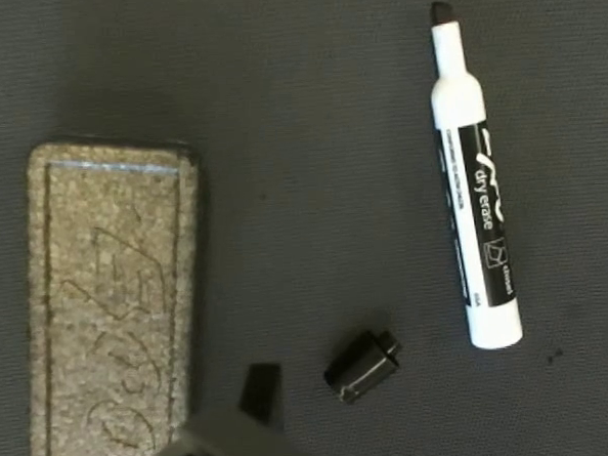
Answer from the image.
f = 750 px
**Question:** how wide the white dry-erase pen near (474, 188) is? Give it in mm.
**Answer:** 18 mm

**Question:** Is the width of the small black cap near (363, 365) above 30 mm?
**Answer:** no

**Question:** Depth estimate for the eraser near (116, 302), please. Give it in mm.
**Answer:** 241 mm

**Question:** What is the true length of the white dry-erase pen near (474, 188), not its size in pixels? Give it in mm.
**Answer:** 124 mm

**Question:** What would the small black cap near (363, 365) measure tip to tip? Give it in mm.
**Answer:** 30 mm

